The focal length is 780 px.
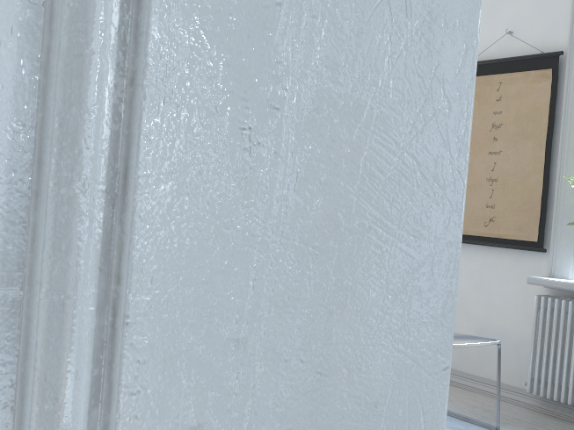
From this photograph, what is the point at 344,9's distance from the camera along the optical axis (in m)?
0.23

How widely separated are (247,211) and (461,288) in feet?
15.8

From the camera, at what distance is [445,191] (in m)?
0.25

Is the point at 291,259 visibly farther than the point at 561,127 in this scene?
No

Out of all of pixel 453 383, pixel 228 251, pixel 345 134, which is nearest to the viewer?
pixel 228 251

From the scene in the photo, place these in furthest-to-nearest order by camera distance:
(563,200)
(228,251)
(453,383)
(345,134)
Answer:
(453,383) → (563,200) → (345,134) → (228,251)

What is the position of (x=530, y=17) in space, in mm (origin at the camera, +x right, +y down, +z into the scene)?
(1435, -1168, 4557)

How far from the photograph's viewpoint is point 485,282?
471cm

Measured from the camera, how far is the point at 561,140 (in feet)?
14.1

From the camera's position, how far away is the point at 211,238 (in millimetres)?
203

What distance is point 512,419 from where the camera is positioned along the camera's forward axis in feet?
13.4

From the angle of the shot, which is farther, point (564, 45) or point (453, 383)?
point (453, 383)

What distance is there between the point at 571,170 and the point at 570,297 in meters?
0.70

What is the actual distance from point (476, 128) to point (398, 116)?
4705 mm

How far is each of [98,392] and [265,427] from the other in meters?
0.05

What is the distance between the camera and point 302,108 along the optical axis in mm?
219

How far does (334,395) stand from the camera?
23 centimetres

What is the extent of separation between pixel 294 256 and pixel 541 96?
14.8 ft

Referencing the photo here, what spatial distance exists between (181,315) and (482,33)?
495cm

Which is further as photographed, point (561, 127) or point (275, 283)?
point (561, 127)

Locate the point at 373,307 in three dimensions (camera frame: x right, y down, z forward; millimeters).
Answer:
(27, 29, 239)

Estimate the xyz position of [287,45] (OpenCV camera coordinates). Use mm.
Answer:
(0, -47, 214)

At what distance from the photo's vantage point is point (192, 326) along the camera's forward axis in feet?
0.66
